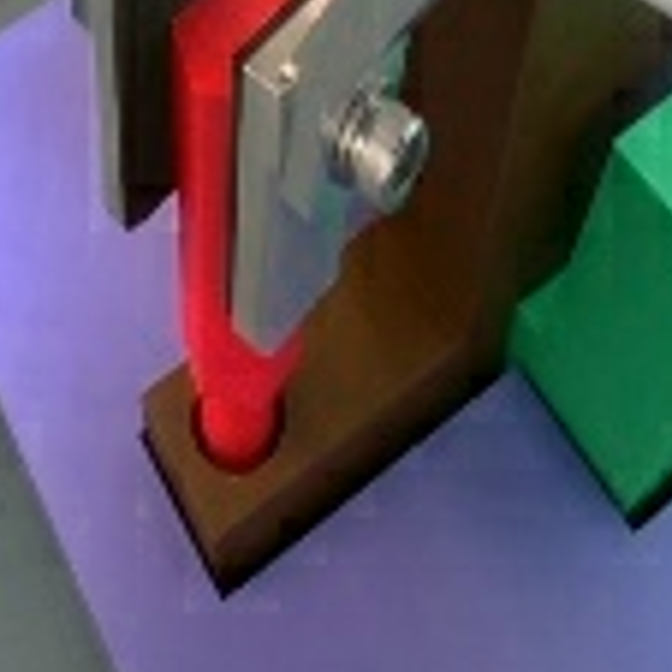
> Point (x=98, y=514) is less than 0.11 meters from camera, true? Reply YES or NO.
NO
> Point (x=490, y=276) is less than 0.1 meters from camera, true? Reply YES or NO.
NO
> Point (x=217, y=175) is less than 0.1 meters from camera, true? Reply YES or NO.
NO
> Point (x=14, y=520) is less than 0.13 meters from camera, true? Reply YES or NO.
NO
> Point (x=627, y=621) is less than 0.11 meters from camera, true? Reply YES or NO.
NO
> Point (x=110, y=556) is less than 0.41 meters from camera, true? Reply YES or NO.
YES
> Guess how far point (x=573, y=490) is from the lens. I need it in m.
0.198
